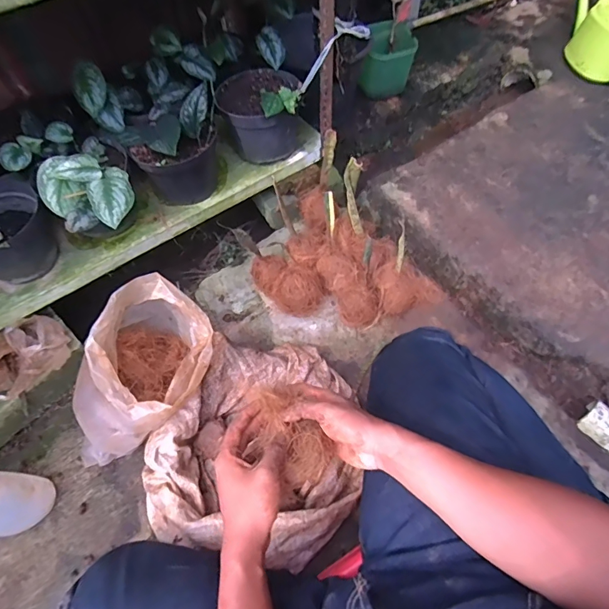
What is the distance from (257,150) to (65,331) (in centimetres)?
53.1

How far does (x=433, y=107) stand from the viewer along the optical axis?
4.641 ft

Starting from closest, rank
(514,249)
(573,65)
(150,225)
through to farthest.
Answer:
(150,225), (514,249), (573,65)

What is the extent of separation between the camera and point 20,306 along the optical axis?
0.789 m

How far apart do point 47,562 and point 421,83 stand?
60.40 inches

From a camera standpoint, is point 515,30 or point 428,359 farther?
point 515,30

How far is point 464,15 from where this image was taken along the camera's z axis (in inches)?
58.35

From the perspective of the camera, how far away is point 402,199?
3.584ft

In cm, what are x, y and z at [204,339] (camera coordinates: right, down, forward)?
(-16.2, 5.7, 68.9)

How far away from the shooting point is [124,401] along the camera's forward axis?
592 millimetres

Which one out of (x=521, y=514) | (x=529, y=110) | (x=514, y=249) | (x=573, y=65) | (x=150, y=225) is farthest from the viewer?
(x=573, y=65)

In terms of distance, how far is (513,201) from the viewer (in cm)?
111.7

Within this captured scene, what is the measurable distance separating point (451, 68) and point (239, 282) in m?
1.040

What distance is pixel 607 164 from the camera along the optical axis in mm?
1145

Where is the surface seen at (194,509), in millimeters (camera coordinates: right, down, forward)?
(-176, 328, 678)

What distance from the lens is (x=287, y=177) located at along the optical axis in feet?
3.167

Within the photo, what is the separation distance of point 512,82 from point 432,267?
0.855m

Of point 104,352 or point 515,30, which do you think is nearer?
point 104,352

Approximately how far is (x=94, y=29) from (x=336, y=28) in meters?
0.543

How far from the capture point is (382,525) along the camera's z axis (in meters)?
0.486

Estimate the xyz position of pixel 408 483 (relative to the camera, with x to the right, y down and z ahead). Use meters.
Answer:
(0.114, 0.196, 0.466)

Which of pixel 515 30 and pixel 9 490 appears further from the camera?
pixel 515 30

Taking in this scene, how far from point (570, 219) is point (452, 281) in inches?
14.23
